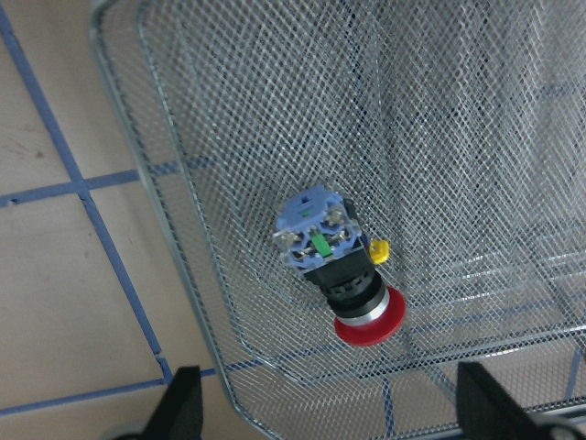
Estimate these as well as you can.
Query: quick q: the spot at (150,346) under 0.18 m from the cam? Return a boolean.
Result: false
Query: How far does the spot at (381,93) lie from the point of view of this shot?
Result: The spot at (381,93) sits about 0.302 m away.
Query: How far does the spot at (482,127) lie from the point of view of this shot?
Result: 0.324 m from the camera.
